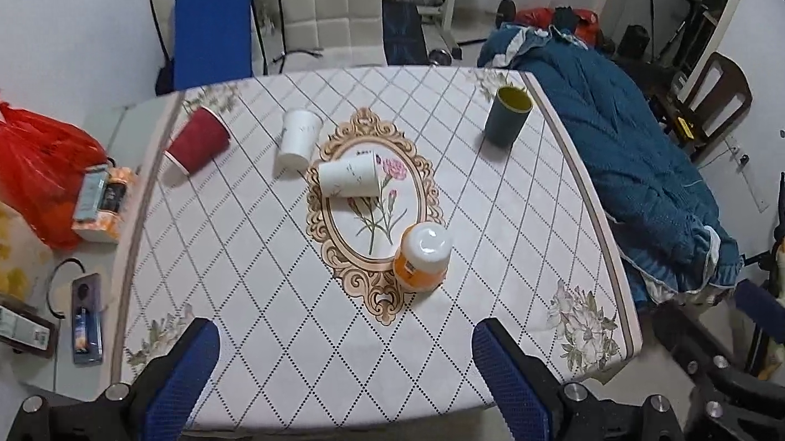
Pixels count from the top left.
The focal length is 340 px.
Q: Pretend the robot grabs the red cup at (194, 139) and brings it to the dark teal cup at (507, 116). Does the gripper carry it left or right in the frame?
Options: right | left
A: right
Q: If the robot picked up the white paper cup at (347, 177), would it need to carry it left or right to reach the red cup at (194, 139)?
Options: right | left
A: left
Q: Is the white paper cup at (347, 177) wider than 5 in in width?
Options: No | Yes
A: No
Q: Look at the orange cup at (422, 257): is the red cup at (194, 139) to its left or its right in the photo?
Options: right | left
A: left
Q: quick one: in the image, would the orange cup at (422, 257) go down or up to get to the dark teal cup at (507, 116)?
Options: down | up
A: up
